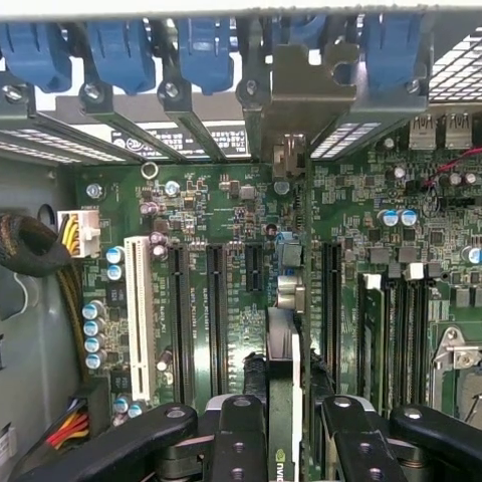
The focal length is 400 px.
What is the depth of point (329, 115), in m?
0.11
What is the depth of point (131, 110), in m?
0.11
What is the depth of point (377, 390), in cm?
21.7
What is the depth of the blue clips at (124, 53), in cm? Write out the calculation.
Actual span ~ 1.2 cm
Opposite edges: (95, 62), (149, 47)
Span in pixels = sqrt((149 - 95)**2 + (62 - 47)**2) = 56 px
Depth = focal length * actual span / span in pixels = 400 * 1.2 / 56 = 8.6 cm
